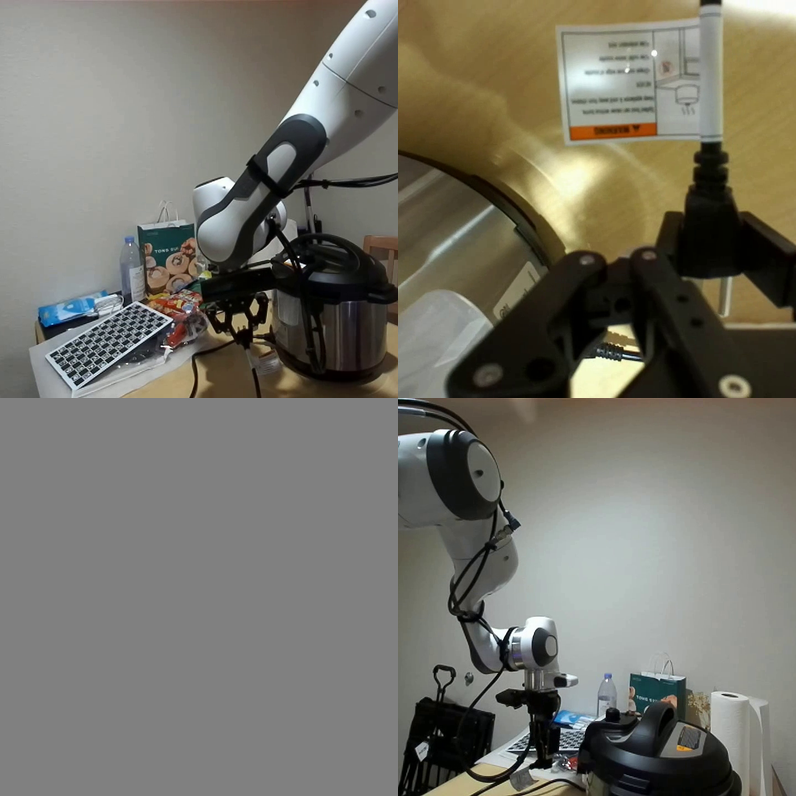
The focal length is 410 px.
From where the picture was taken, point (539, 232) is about 33 cm away.
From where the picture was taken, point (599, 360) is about 39 cm away.
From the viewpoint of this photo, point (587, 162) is 31 cm away.
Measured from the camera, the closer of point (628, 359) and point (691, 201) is point (691, 201).
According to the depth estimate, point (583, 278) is 12 cm from the camera.
